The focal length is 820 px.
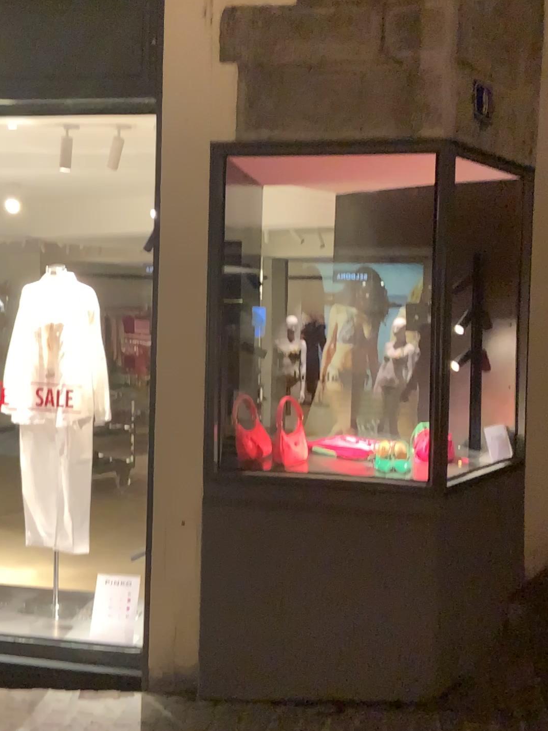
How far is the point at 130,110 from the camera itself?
3.59 meters

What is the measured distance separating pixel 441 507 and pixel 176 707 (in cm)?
137

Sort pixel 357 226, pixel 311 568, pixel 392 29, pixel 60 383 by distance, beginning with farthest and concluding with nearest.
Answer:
1. pixel 357 226
2. pixel 60 383
3. pixel 311 568
4. pixel 392 29

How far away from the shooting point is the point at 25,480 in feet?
13.9

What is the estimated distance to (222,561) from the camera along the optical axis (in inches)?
142

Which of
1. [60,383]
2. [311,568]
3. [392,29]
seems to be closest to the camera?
[392,29]

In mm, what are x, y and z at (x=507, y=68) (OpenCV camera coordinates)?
(1081, -1373, 3746)

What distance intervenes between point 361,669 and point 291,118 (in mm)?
2287

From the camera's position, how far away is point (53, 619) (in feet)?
13.2

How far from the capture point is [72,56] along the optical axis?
3.55 meters

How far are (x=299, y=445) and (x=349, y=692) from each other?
1034 millimetres

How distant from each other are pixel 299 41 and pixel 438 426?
1.70m

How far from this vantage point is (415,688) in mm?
3418

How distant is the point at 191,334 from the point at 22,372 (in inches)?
40.8

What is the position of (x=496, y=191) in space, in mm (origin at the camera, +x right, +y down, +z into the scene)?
(1077, -843, 3962)

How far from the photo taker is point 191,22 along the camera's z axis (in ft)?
11.3

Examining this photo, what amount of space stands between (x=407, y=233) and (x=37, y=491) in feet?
7.83

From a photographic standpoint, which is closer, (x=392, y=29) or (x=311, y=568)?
(x=392, y=29)

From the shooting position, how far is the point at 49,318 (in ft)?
13.3

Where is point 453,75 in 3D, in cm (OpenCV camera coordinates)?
(73, -118, 330)

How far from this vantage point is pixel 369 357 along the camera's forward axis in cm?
477

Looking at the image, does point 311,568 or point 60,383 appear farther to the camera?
point 60,383

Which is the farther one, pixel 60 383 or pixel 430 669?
pixel 60 383
